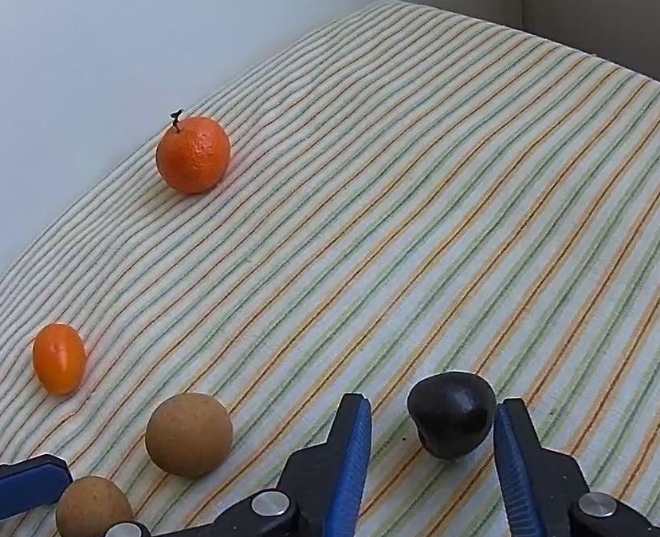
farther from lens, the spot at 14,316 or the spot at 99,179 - the spot at 99,179
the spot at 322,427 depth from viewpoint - 144 mm
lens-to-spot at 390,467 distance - 129 mm
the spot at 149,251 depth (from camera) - 214 mm
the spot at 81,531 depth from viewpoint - 123 mm
